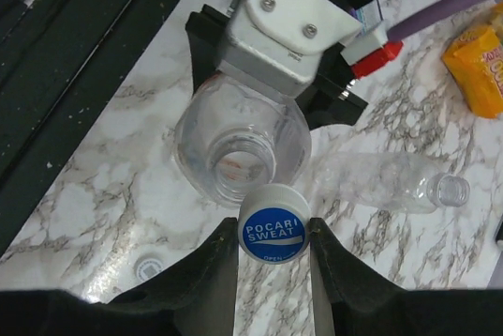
Could you tell me whether the blue-topped cap would fit into a gap 60 millimetres wide? (yes/no)
Yes

From the camera, how far is the marble (mm)? Reply in plain English.
Approximately 597 millimetres.

At what distance from the camera does the blue-topped cap appear (mm)? Reply in plain English.
Roughly 136 millimetres.

The marble at column 414, row 247 is how far from the blue-topped cap at column 273, row 223 (mm)? Reply in plain English.
It comes to 514 millimetres.

